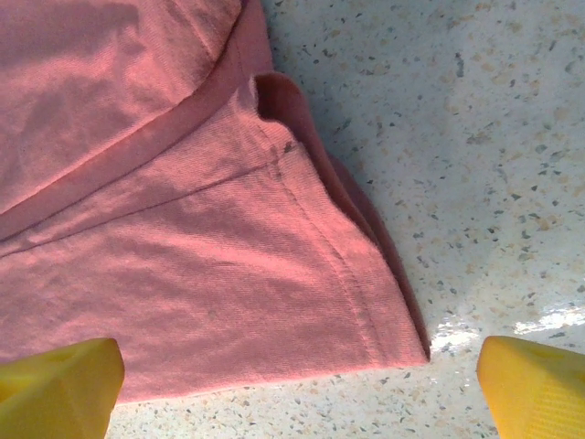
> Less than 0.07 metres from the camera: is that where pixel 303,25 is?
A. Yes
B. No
B. No
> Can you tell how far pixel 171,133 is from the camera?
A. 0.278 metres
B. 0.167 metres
B. 0.167 metres
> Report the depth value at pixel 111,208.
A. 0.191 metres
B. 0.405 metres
A. 0.191 metres
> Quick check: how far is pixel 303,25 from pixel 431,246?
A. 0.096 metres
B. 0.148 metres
A. 0.096 metres
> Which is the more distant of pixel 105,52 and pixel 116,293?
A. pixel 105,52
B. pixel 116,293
B. pixel 116,293
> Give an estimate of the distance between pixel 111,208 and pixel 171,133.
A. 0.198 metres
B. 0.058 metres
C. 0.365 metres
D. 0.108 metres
B. 0.058 metres
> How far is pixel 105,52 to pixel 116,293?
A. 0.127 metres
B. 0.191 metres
A. 0.127 metres
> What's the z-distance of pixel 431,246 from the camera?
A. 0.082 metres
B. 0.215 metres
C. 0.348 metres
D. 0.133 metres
D. 0.133 metres
